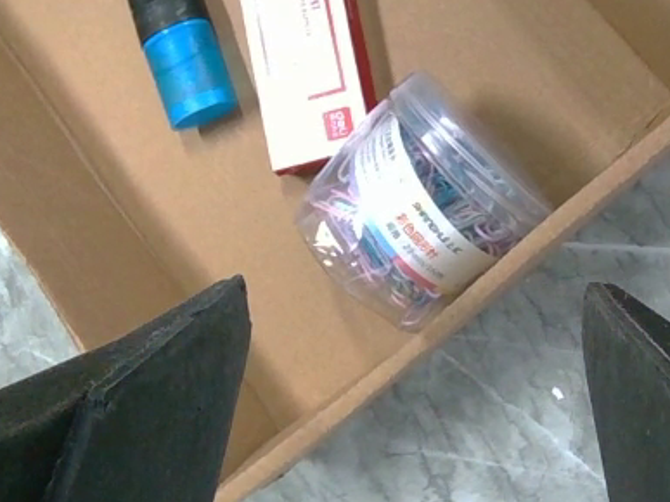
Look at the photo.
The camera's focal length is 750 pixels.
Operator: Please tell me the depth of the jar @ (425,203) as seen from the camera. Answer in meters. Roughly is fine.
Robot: 0.20
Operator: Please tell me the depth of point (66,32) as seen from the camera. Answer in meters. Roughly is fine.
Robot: 0.31
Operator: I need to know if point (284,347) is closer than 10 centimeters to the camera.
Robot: Nope
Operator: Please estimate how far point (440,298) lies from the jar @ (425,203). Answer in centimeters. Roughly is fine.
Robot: 3
